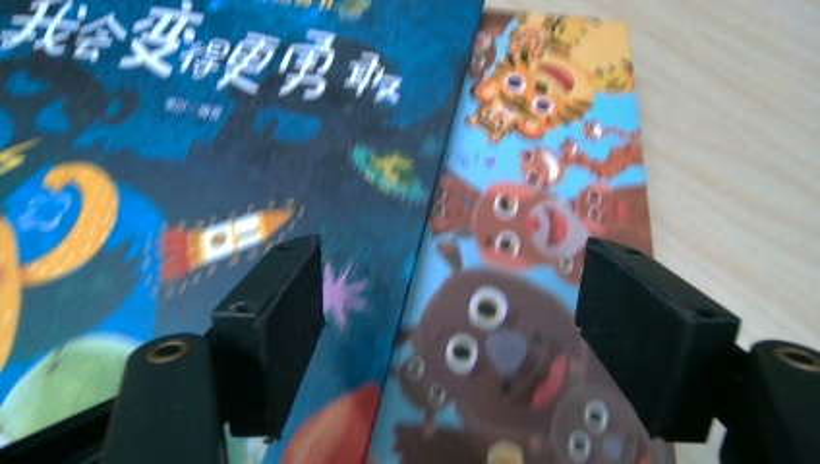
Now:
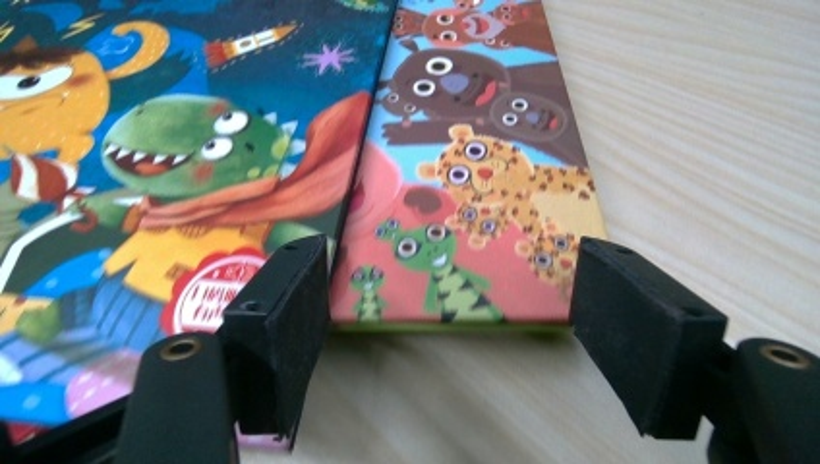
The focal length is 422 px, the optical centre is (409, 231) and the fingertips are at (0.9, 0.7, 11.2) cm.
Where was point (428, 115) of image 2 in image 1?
[461, 415]
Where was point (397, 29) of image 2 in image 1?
[436, 218]
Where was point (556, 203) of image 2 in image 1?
out of view
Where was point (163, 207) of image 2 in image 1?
out of view
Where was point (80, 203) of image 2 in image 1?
out of view
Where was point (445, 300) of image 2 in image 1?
out of view
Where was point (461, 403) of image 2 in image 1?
out of view
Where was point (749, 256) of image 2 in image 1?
out of view
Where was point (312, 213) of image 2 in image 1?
out of view
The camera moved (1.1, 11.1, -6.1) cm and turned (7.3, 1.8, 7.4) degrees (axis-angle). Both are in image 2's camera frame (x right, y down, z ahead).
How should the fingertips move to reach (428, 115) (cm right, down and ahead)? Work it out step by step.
Match in image 1: (461, 415)
Lens distortion: small
With the camera's turn undone = (461, 415) rotated by (-7.3, -1.8, -7.4) degrees = (479, 474)
Parallax in y = 474 - 115 = 359 px
Pixels from centre = 474 - 231 = 243 px
Depth = (focal length * move down - pixels from centre * move ahead) / parallax = (422 * 11.1 - 243 * (-6.1)) / 359 = (4684.2 - (-1482.3)) / 359 = 6166.5 / 359 = 17.2 cm
Right of the camera = (x - centre x) * depth / focal length = (428 - 409) * 17.2 / 422 = 0.8 cm
Down from the camera = (y - centre y) * depth / focal length = (115 - 231) * 17.2 / 422 = -4.7 cm
From the fingertips = (right, down, depth) - fingertips = (0.8, -4.7, 17.2) - (0.9, 0.7, 11.2) = (-0.1, -5.4, 6.0) cm
Between the fingers? no
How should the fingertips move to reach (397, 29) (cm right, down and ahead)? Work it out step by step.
Match in image 1: (436, 218)
Lens distortion: small
With the camera's turn undone = (436, 218) rotated by (-7.3, -1.8, -7.4) degrees = (424, 269)
Parallax in y = 269 - 29 = 240 px
Pixels from centre = 269 - 231 = 38 px
Depth = (focal length * move down - pixels from centre * move ahead) / parallax = (422 * 11.1 - 38 * (-6.1)) / 240 = (4684.2 - (-231.8)) / 240 = 4916 / 240 = 20.5 cm
Right of the camera = (x - centre x) * depth / focal length = (397 - 409) * 20.5 / 422 = -0.6 cm
Down from the camera = (y - centre y) * depth / focal length = (29 - 231) * 20.5 / 422 = -9.8 cm
From the fingertips = (right, down, depth) - fingertips = (-0.6, -9.8, 20.5) - (0.9, 0.7, 11.2) = (-1.5, -10.5, 9.3) cm
Between the fingers? no
